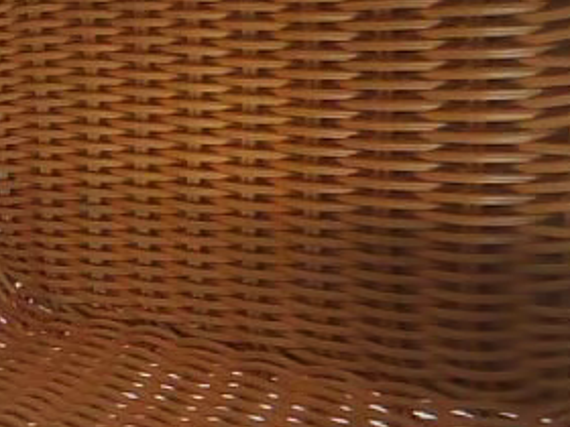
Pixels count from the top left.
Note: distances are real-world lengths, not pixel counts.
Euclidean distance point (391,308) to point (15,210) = 148 mm
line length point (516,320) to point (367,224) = 48 mm
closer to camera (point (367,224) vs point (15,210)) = point (367,224)
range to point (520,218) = 281 mm
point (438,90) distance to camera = 291 mm
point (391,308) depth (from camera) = 303 mm
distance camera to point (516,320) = 285 mm
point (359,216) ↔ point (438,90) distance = 42 mm
